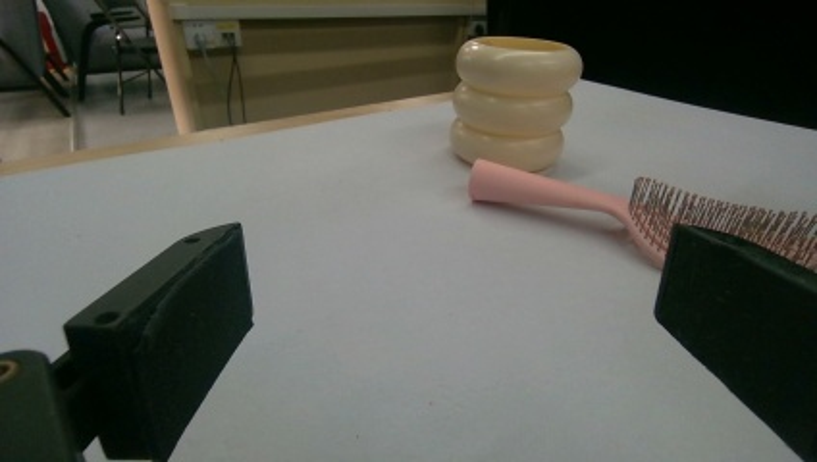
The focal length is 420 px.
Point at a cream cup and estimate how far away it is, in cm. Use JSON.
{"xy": [517, 102], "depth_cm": 32.6}
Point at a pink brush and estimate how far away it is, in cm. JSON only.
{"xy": [615, 206], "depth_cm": 27.3}
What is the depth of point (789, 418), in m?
0.068
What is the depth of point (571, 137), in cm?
45.9
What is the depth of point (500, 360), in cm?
18.7
